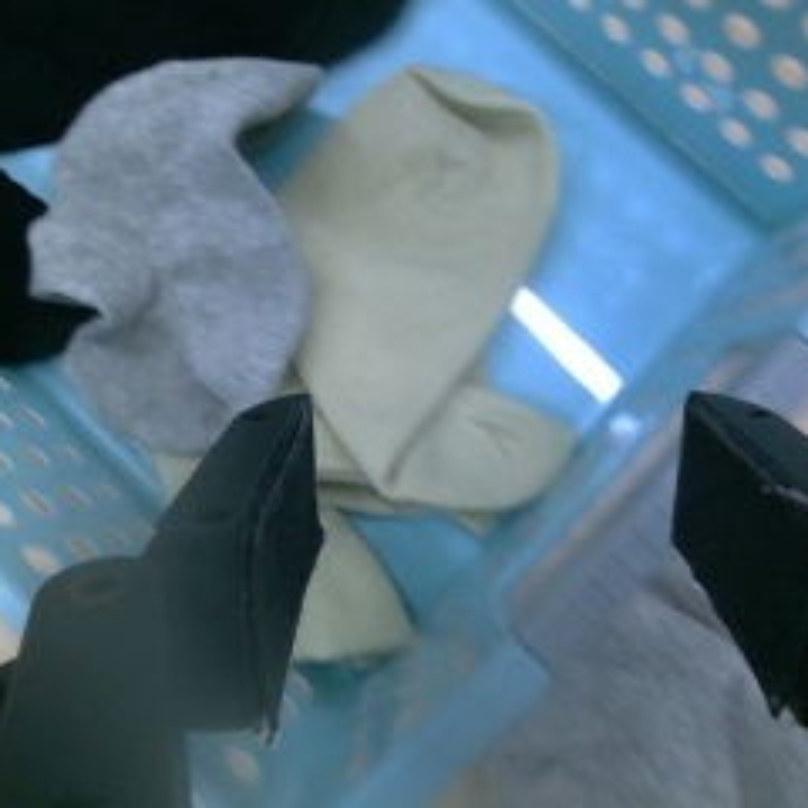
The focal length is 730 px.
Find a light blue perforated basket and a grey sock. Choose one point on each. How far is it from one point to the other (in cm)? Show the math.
Light blue perforated basket: at (782, 126), depth ~ 18.8 cm
Grey sock: at (159, 240), depth ~ 20.7 cm
Offset across the image ~ 17.0 cm
Depth offset = 20.7 - 18.8 = 1.9 cm
Straight-line distance = sqrt(offset across the image**2 + depth offset**2) = sqrt(17.0**2 + 1.9**2) = 17.1 cm
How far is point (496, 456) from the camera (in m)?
0.208
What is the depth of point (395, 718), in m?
0.153
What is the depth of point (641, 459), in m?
0.155
